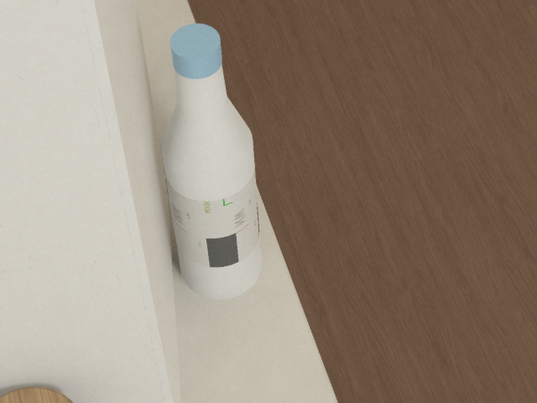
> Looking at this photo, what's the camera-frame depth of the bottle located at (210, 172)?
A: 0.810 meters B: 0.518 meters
A
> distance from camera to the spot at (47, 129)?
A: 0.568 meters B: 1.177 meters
A
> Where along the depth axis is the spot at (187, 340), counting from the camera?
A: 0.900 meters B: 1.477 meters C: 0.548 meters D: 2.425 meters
A
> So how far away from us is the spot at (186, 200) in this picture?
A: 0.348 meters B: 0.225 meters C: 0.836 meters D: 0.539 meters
C
